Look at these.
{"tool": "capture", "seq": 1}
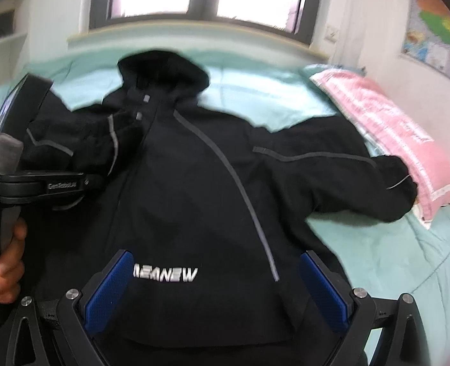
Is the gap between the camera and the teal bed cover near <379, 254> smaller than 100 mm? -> no
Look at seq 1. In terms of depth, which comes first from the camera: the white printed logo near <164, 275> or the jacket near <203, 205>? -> white printed logo
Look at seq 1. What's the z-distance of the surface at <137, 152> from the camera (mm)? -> 262
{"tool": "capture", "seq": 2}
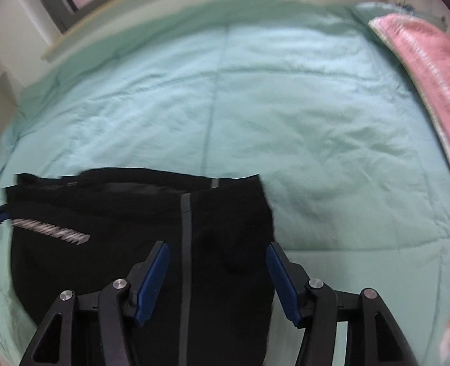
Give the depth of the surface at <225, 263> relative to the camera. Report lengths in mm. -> 184
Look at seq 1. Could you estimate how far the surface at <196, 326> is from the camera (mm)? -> 120
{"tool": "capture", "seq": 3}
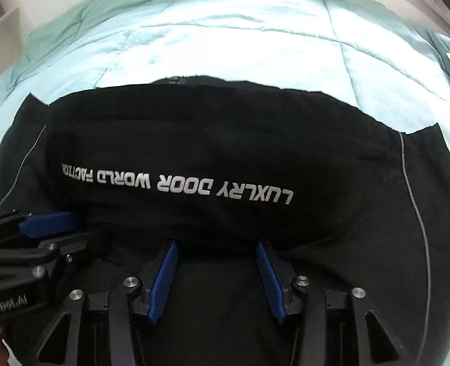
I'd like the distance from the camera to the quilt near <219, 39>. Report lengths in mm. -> 182
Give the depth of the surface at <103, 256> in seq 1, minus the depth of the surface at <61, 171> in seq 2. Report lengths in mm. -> -155
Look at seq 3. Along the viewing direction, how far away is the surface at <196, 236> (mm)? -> 102
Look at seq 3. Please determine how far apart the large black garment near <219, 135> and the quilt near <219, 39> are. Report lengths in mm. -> 170
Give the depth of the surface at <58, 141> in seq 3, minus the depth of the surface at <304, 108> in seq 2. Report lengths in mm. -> -167
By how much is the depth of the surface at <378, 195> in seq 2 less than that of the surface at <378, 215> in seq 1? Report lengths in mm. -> 35
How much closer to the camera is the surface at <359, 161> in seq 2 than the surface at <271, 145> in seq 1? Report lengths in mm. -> 102
